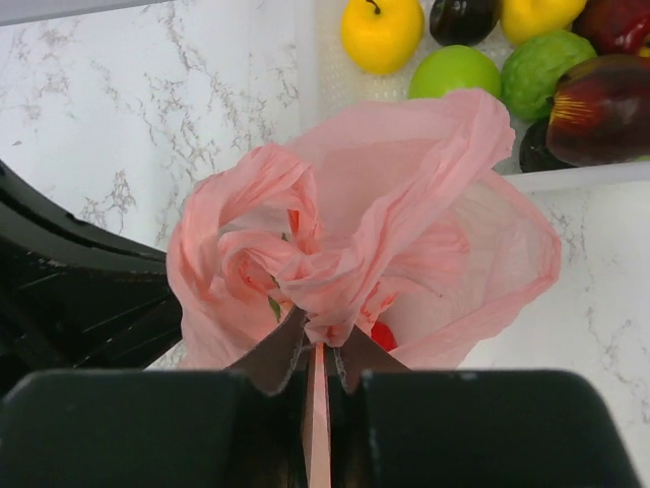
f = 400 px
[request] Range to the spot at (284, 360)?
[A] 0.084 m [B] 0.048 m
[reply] [A]
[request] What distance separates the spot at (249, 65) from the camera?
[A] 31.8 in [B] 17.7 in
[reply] [B]
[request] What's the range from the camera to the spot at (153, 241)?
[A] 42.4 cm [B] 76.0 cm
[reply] [A]
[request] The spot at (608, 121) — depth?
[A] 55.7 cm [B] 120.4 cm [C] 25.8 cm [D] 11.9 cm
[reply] [C]
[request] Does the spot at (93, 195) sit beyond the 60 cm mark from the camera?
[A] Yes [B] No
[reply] [B]
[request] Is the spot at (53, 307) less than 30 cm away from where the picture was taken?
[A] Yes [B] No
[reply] [A]
